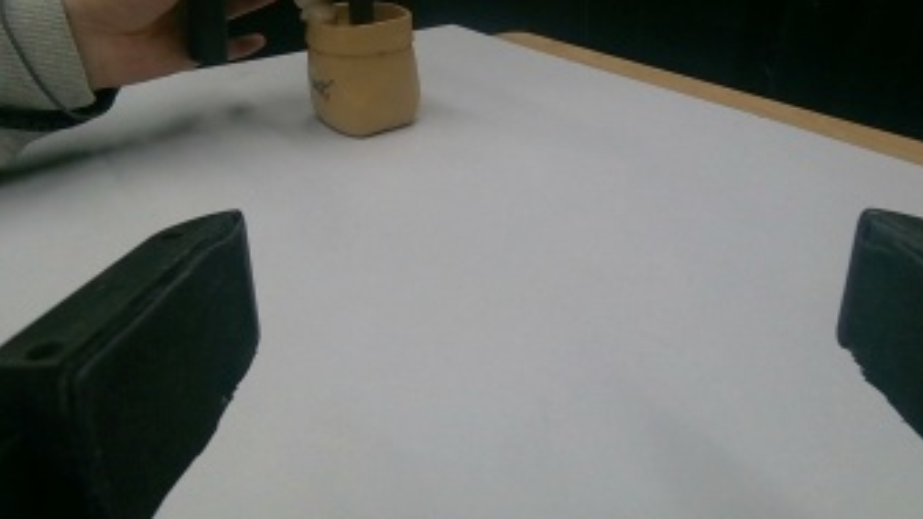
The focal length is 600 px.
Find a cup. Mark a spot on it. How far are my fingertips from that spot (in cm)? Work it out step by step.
Where the fingertips would meet: pixel (538, 224), depth ≈ 11.2 cm
Cup: pixel (361, 56), depth ≈ 38.7 cm
Ahead = object depth − fingertip depth = 38.7 − 11.2 = 27.5 cm
Right of the fingertips ≈ -9.3 cm
Down from the fingertips ≈ -9.3 cm
Total distance = √(ahead² + right² + down²) = √(27.5² + (-9.3)² + (-9.3)²) = 30.5 cm
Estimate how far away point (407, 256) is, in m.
0.28
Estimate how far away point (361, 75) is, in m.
0.39
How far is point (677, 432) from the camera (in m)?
0.19
